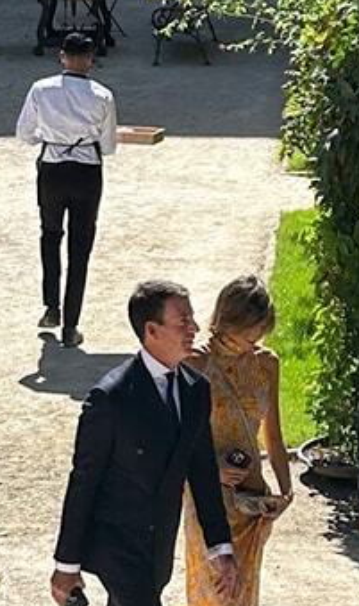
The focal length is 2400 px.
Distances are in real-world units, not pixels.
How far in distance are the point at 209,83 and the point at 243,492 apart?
1105 cm

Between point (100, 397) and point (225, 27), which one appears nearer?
point (100, 397)

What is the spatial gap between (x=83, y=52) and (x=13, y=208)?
9.89 feet

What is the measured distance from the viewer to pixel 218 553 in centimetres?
712

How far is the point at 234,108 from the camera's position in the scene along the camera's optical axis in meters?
17.4

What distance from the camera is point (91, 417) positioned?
22.5 feet

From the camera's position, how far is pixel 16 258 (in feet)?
43.6

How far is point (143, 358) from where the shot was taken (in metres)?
6.93

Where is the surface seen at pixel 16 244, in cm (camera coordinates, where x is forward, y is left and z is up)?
(1357, 91, 33)

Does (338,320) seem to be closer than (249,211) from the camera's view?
Yes

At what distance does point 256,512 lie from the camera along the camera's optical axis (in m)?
7.44

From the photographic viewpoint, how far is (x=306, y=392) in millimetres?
10806

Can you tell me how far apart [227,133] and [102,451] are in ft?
32.1

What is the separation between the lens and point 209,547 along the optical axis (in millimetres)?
7137

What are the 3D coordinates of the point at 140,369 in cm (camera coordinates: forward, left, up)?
(692, 11, -19)

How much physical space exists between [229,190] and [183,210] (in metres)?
0.59

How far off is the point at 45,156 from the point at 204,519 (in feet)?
15.9

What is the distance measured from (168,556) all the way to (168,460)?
30 cm

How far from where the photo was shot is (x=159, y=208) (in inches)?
565

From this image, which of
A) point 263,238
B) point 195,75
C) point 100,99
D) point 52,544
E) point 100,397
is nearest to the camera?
point 100,397

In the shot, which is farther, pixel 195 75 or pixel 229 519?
pixel 195 75

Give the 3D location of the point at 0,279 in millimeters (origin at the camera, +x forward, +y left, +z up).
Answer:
(12869, 952, 125)

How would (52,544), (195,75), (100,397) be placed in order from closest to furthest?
(100,397)
(52,544)
(195,75)
